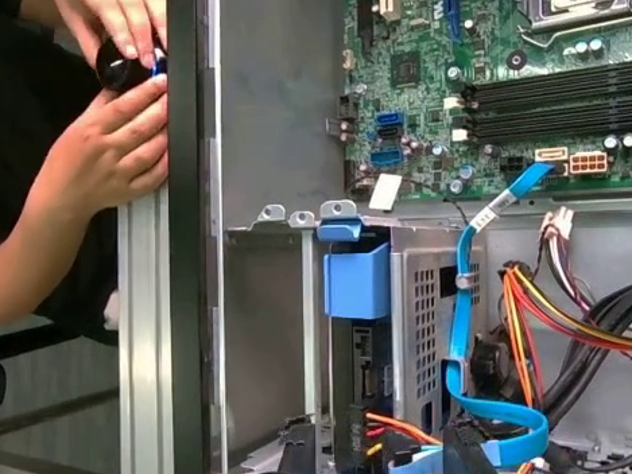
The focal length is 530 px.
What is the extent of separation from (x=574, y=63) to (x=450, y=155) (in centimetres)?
8.8

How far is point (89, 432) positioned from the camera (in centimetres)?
184.6

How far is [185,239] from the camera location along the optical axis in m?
0.24

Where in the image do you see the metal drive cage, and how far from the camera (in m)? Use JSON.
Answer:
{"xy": [417, 314], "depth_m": 0.237}

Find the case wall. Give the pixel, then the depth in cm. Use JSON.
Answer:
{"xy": [189, 177], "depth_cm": 24.4}

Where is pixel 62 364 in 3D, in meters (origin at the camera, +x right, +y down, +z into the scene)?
(-0.905, 0.456, 1.939)

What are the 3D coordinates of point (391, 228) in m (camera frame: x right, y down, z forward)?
(0.031, -0.004, 0.221)

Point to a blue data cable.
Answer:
(462, 314)

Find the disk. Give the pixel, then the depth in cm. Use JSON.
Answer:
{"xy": [356, 366], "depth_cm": 22.1}

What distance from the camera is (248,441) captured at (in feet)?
0.90

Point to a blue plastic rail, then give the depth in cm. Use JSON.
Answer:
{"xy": [359, 280], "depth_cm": 21.5}

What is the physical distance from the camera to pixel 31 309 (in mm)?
654

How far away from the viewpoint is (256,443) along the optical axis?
0.917 ft

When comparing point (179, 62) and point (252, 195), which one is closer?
point (179, 62)

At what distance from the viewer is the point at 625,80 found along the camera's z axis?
279 mm

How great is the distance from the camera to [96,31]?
19.27 inches

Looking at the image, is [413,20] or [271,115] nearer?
[271,115]

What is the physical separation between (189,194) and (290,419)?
0.15 meters

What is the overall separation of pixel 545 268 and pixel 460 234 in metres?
0.07

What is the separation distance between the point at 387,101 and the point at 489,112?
73 mm

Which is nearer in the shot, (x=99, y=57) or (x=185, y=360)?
(x=185, y=360)

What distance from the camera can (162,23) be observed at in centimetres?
46.7
